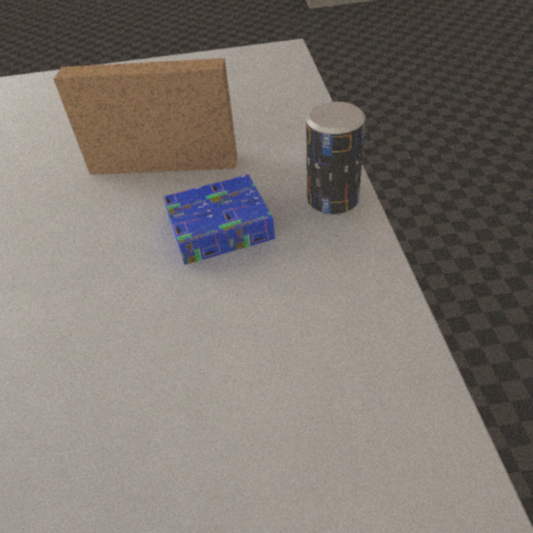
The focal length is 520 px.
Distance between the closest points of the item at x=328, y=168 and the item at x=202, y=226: 6.1 cm
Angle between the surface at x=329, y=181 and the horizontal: 90°
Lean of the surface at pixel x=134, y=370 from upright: 90°
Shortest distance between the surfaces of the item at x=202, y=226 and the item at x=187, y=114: 6.6 cm
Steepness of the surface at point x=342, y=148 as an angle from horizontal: 90°
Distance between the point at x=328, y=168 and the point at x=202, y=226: 15.9 cm
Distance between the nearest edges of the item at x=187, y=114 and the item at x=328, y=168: 12.0 cm
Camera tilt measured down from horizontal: 46°
